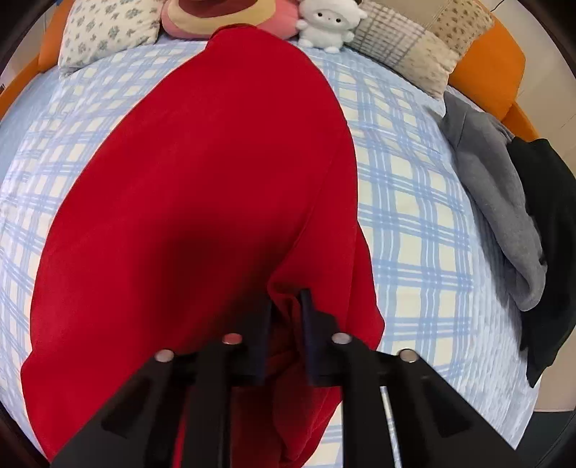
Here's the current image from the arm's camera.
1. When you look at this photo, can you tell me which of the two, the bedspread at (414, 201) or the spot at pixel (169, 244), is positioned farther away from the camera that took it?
The bedspread at (414, 201) sits farther back.
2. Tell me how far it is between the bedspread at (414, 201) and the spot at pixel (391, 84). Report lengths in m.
My estimate is 0.326 m.
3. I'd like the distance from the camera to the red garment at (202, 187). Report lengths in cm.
Maybe 14.2 cm.
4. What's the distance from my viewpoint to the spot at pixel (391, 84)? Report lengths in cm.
The depth is 33.9 cm.
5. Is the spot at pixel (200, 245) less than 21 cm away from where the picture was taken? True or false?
true
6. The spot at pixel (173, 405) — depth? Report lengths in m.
0.049 m, roughly.
